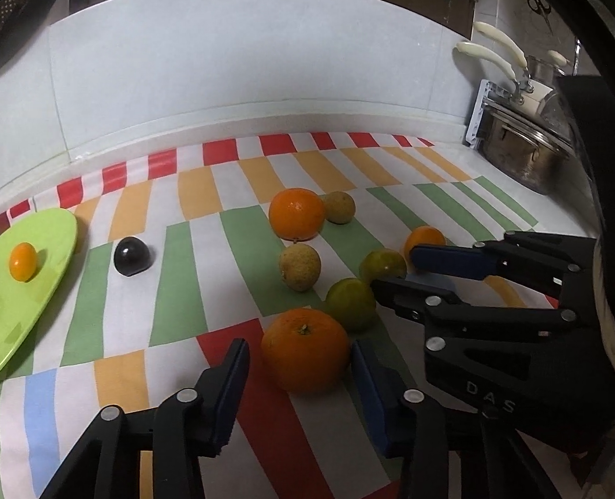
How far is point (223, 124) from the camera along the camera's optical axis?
310 millimetres

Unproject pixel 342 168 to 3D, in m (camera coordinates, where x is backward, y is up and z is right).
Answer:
(-0.310, 0.096, 0.041)

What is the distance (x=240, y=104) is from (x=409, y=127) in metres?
0.29

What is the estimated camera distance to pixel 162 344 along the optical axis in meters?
0.13

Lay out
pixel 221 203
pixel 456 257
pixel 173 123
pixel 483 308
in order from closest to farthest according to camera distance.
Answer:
pixel 483 308 < pixel 456 257 < pixel 221 203 < pixel 173 123

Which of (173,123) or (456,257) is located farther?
(173,123)

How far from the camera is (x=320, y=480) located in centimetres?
8.6

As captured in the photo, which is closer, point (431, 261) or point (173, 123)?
point (431, 261)

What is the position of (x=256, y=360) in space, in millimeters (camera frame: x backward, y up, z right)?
(-129, -57, -26)

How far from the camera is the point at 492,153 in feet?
1.44

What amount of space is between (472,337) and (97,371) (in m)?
0.19

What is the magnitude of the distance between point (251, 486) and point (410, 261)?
6.65 inches

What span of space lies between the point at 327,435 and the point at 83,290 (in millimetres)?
193

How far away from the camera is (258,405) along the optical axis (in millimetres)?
111

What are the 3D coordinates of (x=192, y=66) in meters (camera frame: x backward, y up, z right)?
(-0.254, 0.228, -0.135)

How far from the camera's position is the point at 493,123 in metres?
0.41

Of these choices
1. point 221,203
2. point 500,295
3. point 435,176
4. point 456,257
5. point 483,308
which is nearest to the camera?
point 483,308

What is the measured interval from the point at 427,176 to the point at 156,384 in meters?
0.36

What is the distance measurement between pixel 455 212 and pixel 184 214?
0.27 meters

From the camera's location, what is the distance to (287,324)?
0.11 m

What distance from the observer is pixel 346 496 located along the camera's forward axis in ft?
0.26

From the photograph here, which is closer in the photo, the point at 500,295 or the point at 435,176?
the point at 500,295

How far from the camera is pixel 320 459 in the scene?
94 millimetres
